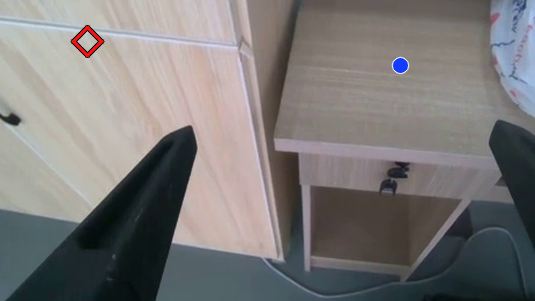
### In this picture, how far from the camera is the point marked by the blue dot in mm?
It's 560 millimeters away.

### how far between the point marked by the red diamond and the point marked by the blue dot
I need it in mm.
Looks like 421 millimeters.

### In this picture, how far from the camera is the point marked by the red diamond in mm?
Roughly 486 millimeters.

